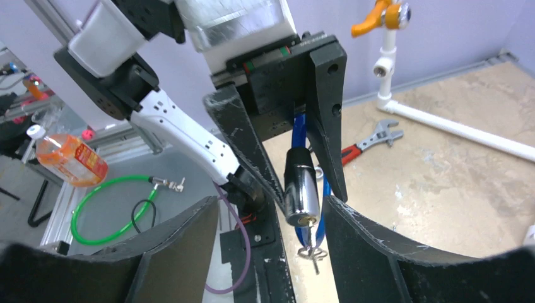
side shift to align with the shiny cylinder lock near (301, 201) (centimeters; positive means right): 2.2
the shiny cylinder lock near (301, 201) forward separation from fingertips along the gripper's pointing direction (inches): 0.9
